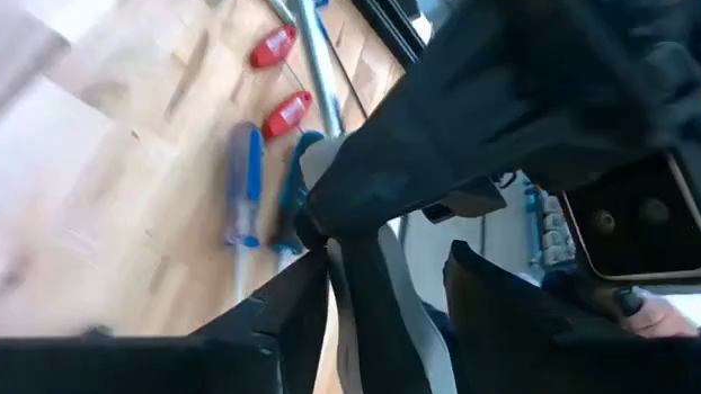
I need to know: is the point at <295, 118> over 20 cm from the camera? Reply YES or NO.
YES.
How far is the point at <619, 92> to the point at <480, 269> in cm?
~4.9 cm.
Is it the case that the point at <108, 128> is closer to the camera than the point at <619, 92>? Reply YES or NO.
NO.
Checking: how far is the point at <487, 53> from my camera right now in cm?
~8.8 cm.
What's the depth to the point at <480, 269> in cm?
~8.6 cm.
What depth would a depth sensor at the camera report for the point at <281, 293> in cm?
~7.2 cm.
